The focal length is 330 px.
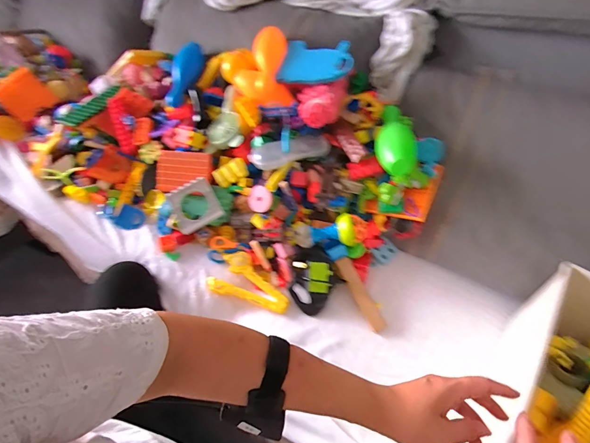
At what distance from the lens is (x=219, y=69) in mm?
778

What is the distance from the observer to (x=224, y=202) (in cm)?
72.5

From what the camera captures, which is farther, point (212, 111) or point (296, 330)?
point (212, 111)

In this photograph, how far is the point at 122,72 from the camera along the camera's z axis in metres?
0.911

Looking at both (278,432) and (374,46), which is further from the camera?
(374,46)

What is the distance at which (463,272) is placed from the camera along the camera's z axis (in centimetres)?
66.0

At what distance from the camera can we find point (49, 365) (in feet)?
0.657

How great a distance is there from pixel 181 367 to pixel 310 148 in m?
0.500

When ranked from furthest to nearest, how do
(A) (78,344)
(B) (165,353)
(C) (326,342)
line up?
(C) (326,342) > (B) (165,353) > (A) (78,344)

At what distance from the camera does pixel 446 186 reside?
2.115 feet

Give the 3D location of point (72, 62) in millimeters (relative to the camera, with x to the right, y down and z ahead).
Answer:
(-745, -531, 1064)

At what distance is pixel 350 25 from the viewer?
74.1 centimetres

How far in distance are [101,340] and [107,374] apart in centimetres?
2.5

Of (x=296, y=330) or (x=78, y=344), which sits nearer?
(x=78, y=344)

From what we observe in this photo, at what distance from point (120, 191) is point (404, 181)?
0.649 m

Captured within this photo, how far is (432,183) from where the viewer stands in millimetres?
657

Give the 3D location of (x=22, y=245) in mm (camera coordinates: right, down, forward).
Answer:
(-902, 79, 1048)

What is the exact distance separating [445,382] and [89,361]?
338 mm

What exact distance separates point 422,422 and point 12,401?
33.1 cm

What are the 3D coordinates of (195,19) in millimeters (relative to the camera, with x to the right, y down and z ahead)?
(-283, -577, 918)

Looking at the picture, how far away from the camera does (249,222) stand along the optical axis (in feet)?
2.285

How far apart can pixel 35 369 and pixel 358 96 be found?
2.334 feet

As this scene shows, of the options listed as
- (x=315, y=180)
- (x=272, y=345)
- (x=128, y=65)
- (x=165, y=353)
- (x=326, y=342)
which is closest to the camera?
(x=165, y=353)
